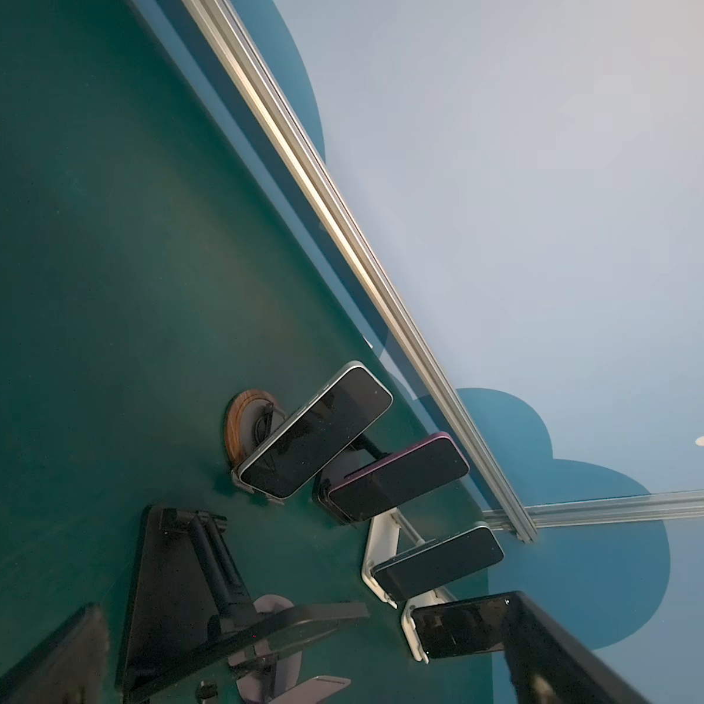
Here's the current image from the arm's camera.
Query: What is the longest measurement of the phone located at (349, 404)?
Result: 14.7cm
